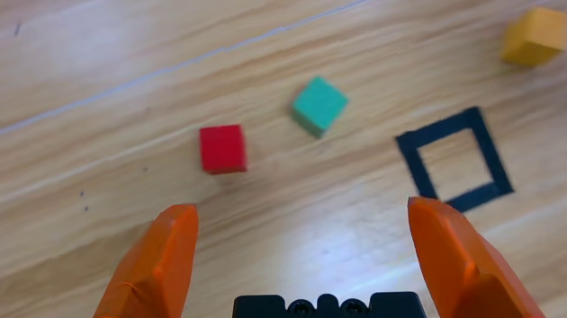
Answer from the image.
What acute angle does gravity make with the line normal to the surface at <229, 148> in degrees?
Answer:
1
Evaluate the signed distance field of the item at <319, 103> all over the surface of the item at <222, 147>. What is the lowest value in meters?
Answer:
0.05
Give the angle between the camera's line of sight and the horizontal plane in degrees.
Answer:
80
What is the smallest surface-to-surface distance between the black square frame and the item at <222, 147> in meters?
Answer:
0.16
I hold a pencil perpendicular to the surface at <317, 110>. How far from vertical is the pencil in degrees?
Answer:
2
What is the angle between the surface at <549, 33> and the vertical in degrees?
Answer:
89
